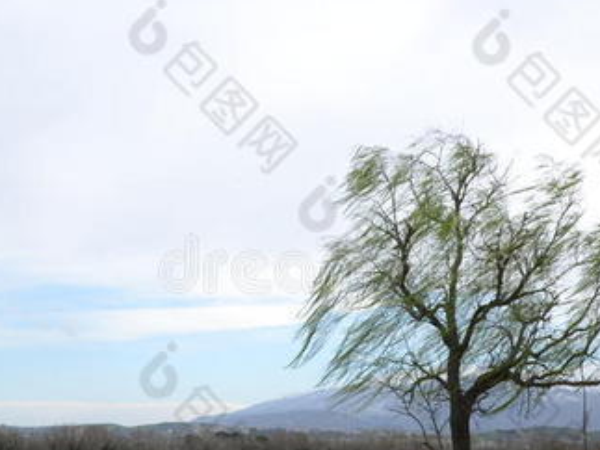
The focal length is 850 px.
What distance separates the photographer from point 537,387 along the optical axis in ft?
101

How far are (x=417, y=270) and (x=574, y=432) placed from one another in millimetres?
8703

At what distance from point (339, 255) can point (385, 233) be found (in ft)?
6.77

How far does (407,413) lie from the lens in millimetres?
31857

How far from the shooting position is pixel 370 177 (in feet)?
108

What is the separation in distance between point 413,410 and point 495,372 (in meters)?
3.61

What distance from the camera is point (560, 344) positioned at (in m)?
30.1

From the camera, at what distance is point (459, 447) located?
104 ft

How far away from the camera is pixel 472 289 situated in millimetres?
31061

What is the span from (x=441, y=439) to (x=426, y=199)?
9.77m

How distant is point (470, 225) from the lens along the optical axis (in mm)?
31327

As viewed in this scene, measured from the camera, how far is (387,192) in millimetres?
32572

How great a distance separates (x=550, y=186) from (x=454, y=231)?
171 inches

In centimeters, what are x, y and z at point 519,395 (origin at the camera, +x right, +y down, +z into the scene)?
(817, 634, 3088)

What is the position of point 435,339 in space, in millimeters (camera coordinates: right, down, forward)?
(5113, 4310, 31543)

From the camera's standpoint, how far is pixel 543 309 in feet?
99.6

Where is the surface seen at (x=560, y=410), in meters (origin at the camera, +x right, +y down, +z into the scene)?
(10.04, 7.15, 31.85)

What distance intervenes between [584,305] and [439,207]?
6.44 m
